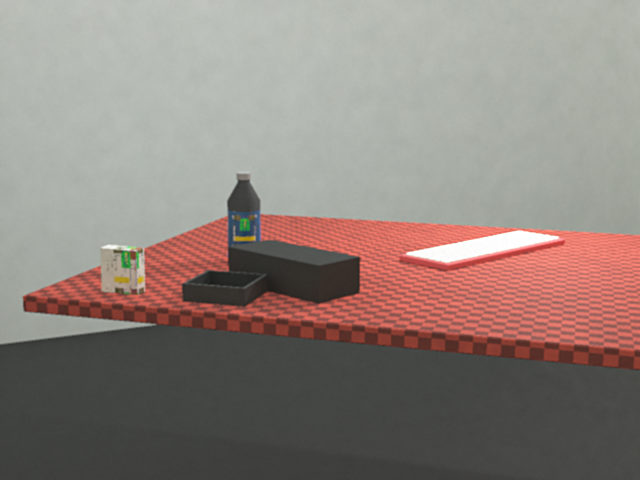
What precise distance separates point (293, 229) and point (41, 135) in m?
1.890

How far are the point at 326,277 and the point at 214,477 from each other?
4.092 ft

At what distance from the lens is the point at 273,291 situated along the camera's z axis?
1628 mm

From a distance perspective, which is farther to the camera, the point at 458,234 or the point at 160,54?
the point at 160,54

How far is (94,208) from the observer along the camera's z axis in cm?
392.2

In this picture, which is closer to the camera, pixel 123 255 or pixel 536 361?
pixel 123 255

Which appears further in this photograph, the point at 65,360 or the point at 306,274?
the point at 65,360

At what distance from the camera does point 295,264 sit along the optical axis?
62.20 inches

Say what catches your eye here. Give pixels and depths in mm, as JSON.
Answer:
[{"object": "tray", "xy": [225, 293], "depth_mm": 1536}, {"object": "bottle", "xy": [243, 212], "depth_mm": 1827}]

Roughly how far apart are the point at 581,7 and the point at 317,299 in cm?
399.6

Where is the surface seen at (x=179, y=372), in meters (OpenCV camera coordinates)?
(-0.544, 0.513, 3.493)

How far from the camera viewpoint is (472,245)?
200.3 centimetres

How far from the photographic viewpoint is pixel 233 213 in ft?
6.014

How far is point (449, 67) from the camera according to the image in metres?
4.663

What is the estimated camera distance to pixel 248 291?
1.541m

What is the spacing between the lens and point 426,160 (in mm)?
4692

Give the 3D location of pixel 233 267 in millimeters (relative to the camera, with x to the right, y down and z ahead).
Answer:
(-162, 52, 1695)

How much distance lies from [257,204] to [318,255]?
270mm
